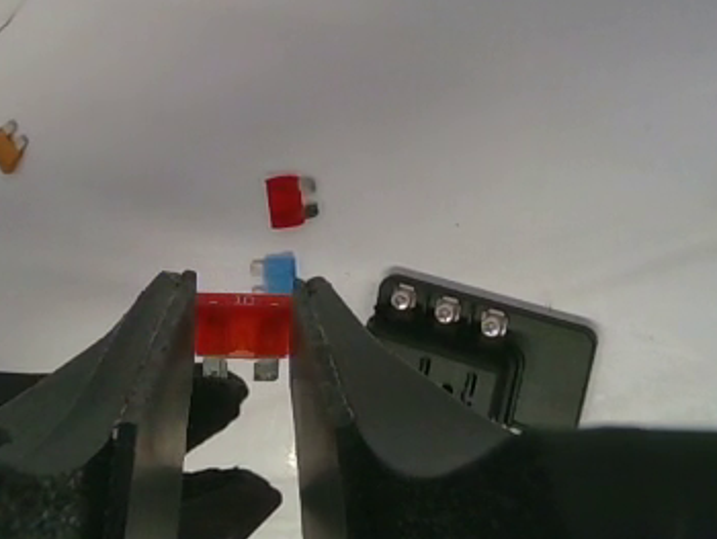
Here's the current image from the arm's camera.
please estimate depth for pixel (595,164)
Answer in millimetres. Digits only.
250
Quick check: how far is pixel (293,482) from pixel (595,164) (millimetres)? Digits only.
161
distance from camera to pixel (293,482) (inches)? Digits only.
12.4
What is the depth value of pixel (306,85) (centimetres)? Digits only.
28.3
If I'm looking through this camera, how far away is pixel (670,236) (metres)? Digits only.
0.245
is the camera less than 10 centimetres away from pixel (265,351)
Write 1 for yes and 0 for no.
0
